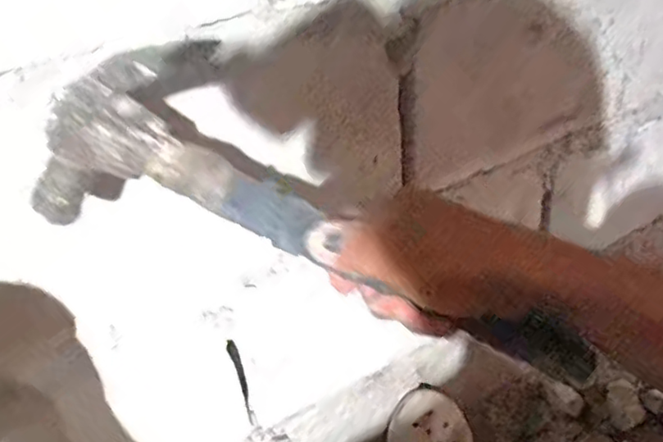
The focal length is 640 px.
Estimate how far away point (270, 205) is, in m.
0.332
